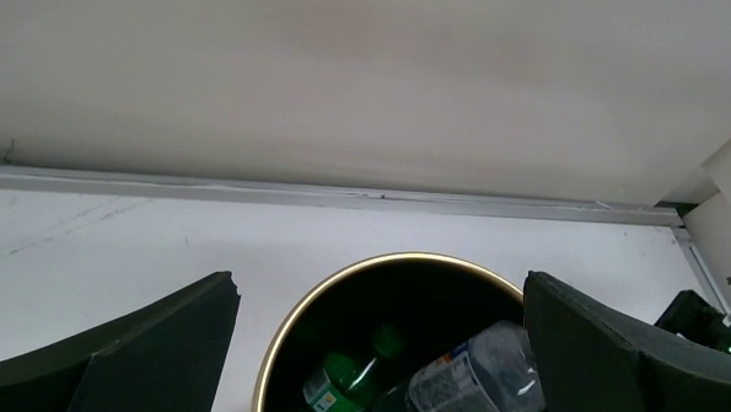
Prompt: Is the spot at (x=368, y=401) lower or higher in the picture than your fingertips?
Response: lower

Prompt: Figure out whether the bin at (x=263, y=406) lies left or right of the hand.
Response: left

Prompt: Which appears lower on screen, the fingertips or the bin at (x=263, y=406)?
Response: the bin at (x=263, y=406)

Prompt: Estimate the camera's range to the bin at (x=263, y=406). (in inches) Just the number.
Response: 10.2

